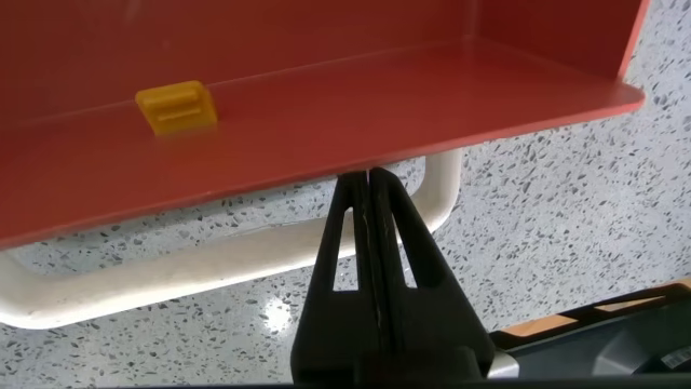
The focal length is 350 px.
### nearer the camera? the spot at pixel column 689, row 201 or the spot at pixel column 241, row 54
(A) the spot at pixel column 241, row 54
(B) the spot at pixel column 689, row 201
A

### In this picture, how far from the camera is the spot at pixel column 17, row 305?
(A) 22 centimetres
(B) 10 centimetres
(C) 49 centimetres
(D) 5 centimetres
B

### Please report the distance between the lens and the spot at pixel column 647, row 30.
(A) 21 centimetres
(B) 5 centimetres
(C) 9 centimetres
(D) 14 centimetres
D

